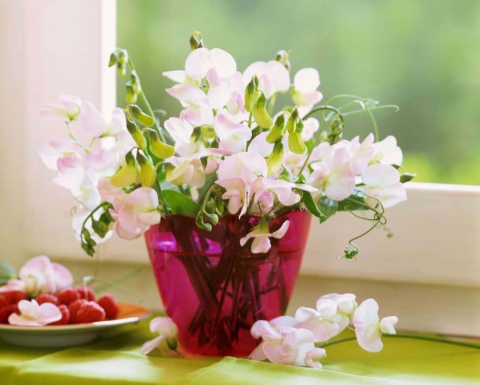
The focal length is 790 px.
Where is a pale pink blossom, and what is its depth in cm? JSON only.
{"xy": [372, 326], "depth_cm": 49.2}
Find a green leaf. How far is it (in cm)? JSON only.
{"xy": [180, 203], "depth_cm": 49.9}
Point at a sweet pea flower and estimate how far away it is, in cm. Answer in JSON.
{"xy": [292, 347], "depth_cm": 48.4}
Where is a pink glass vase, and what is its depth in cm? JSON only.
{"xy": [224, 277], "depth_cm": 51.4}
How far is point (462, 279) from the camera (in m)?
0.628
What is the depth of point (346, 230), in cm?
65.6
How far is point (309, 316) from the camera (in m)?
0.492
